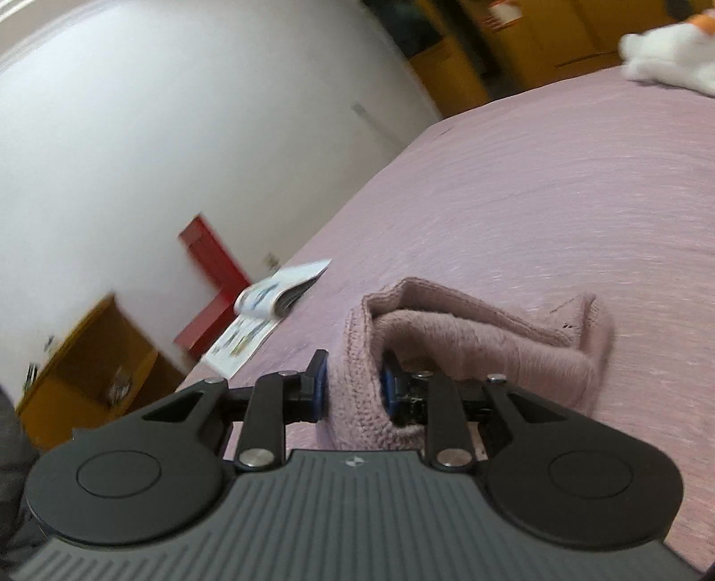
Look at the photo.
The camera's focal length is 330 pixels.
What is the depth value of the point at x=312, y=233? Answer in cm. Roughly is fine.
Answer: 224 cm.
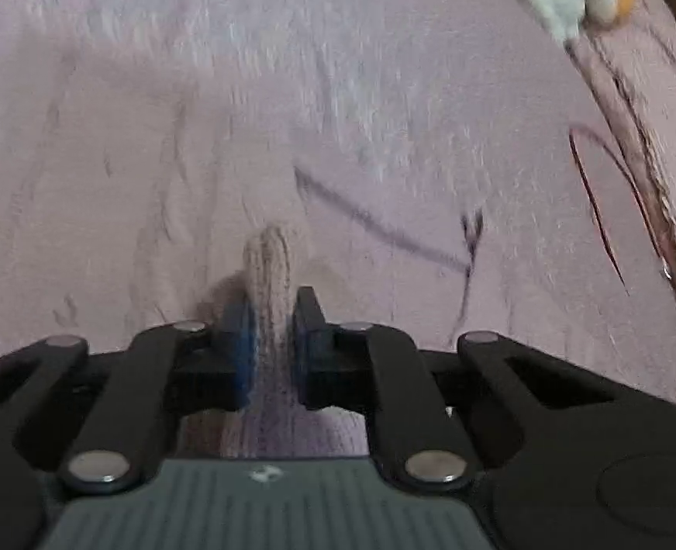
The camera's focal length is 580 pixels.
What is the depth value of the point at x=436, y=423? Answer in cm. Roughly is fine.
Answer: 8 cm.
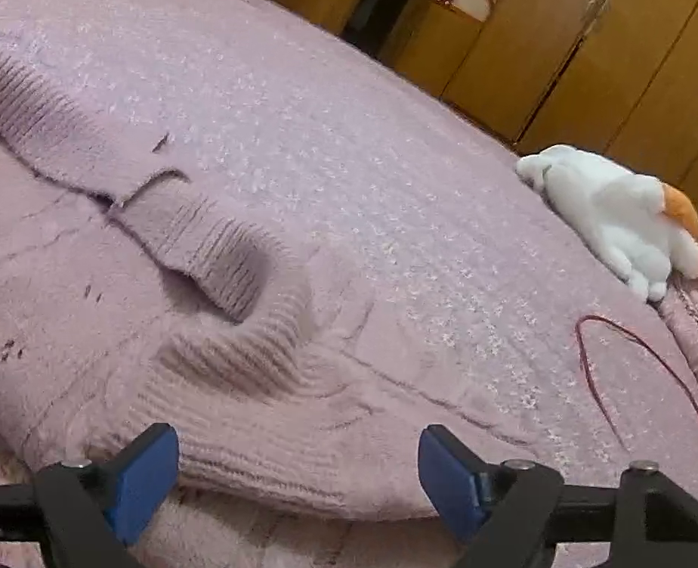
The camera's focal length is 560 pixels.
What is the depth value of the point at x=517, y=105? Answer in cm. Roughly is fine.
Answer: 262 cm.
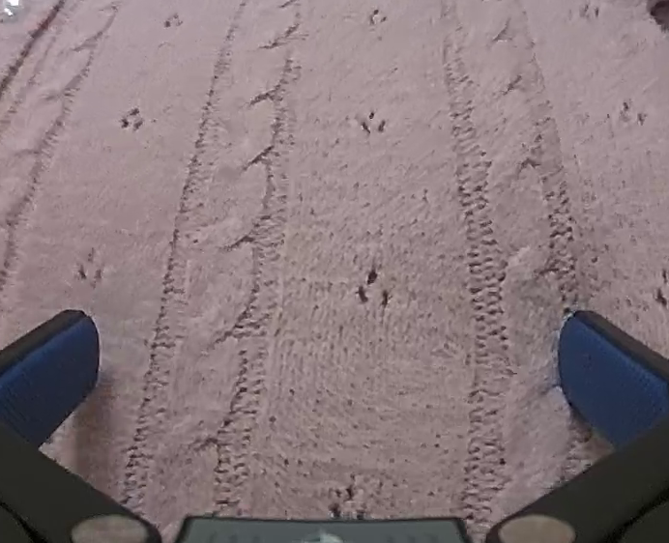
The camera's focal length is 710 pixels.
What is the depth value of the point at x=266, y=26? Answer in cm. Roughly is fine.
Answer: 22 cm.
